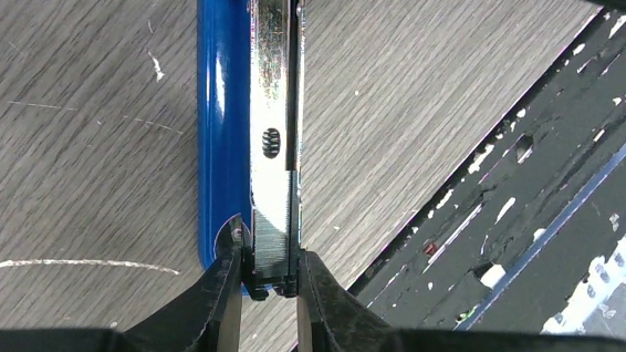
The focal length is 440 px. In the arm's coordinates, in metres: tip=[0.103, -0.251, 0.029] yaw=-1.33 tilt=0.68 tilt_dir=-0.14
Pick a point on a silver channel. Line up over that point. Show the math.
Silver channel: at (273, 60)
Where the gripper would land: (265, 258)
Gap right in the picture: about -0.002 m
Gap up in the picture: about 0.064 m
Picture right, in the arm's axes = (cos(yaw), sin(yaw)) = (cos(-1.33), sin(-1.33)) = (0.238, -0.971)
Picture up, in the arm's axes = (-sin(yaw), cos(yaw)) = (0.971, 0.238)
Move = gap right * picture right + gap up * picture up = -0.002 * (0.238, -0.971) + 0.064 * (0.971, 0.238) = (0.062, 0.017) m
New position = tip + move = (0.103, -0.251) + (0.062, 0.017) = (0.165, -0.234) m
Length of the move = sqrt(0.062^2 + 0.017^2) = 0.064 m
Lined up already (within 0.02 m)? 0.064 >= 0.02, so no
